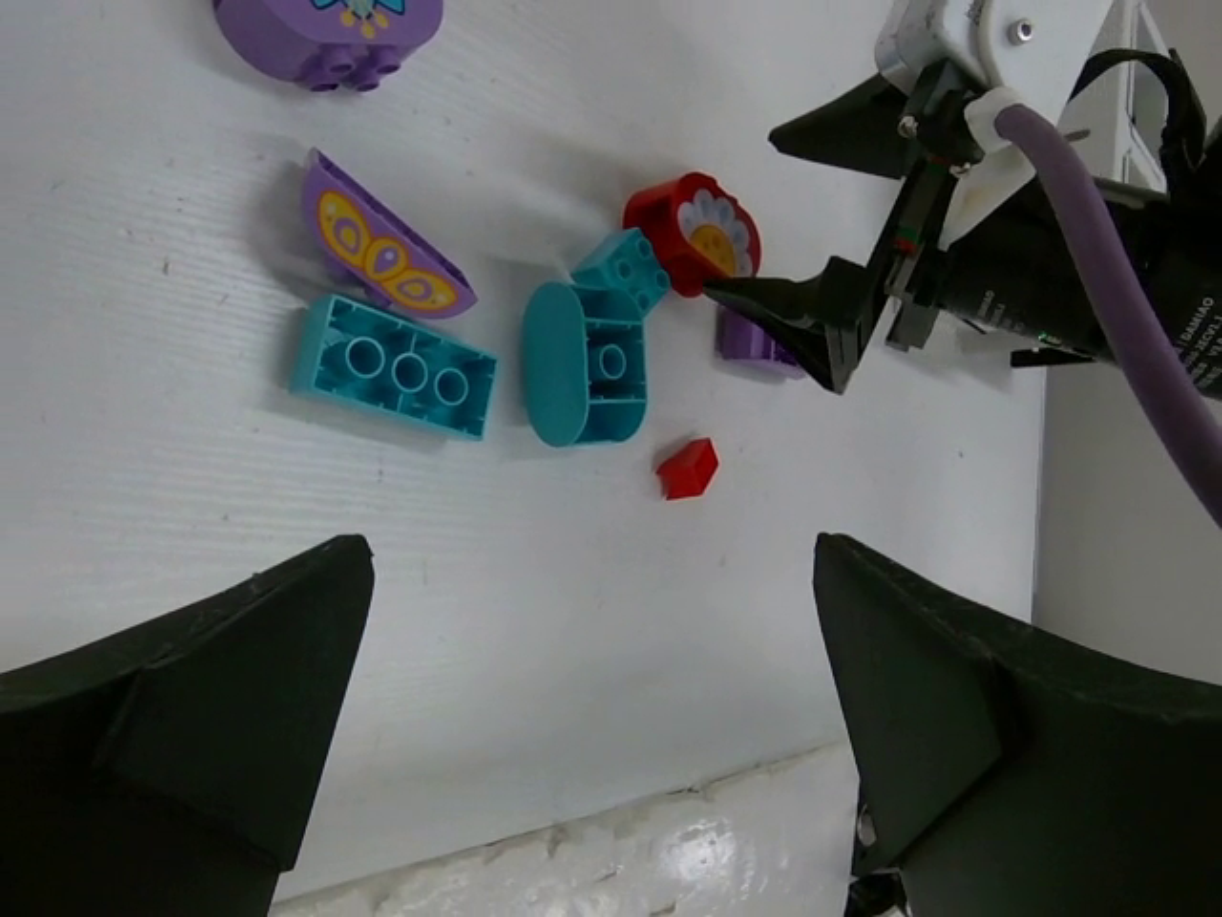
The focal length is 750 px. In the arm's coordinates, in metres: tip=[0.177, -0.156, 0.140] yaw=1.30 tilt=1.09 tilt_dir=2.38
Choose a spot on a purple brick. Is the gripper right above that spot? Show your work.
Purple brick: pixel (371, 247)
Where the gripper would land: (329, 523)
Offset right in the picture ≈ 0.001 m
Offset up in the picture ≈ 0.085 m
Picture right, in the arm's axes = (cos(yaw), sin(yaw)) = (cos(1.30), sin(1.30)) = (0.267, 0.964)
Picture up, in the arm's axes = (-sin(yaw), cos(yaw)) = (-0.964, 0.267)
Move = offset right · picture right + offset up · picture up = 0.001 · (0.267, 0.964) + 0.085 · (-0.964, 0.267) = (-0.082, 0.024) m
New position = tip + move = (0.177, -0.156) + (-0.082, 0.024) = (0.095, -0.132) m
Distance to move = √((-0.082)² + 0.024²) = 0.085 m
Lined up (within 0.02 m)? 0.085 ≥ 0.02, so no
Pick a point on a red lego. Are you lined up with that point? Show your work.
Red lego: pixel (690, 469)
Where the gripper would land: (329, 523)
Offset right in the picture ≈ 0.163 m
Offset up in the picture ≈ 0.018 m
Picture right, in the arm's axes = (cos(yaw), sin(yaw)) = (cos(1.30), sin(1.30)) = (0.267, 0.964)
Picture up, in the arm's axes = (-sin(yaw), cos(yaw)) = (-0.964, 0.267)
Move = offset right · picture right + offset up · picture up = 0.163 · (0.267, 0.964) + 0.018 · (-0.964, 0.267) = (0.026, 0.162) m
New position = tip + move = (0.177, -0.156) + (0.026, 0.162) = (0.203, 0.006) m
Distance to move = √(0.026² + 0.162²) = 0.164 m
Lined up (within 0.02 m)? 0.164 ≥ 0.02, so no
